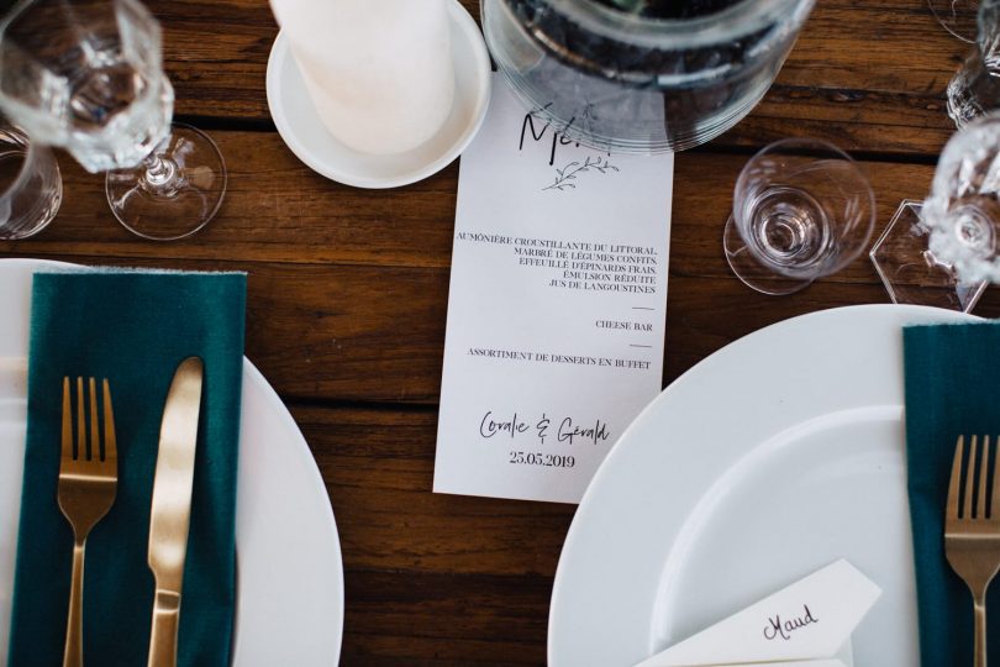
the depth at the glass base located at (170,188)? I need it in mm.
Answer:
586 mm
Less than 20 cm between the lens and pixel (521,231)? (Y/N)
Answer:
N
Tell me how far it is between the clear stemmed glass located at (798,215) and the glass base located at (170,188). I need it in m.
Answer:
0.289 m
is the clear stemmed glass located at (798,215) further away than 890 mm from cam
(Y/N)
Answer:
N
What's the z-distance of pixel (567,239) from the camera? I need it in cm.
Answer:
58.5 cm
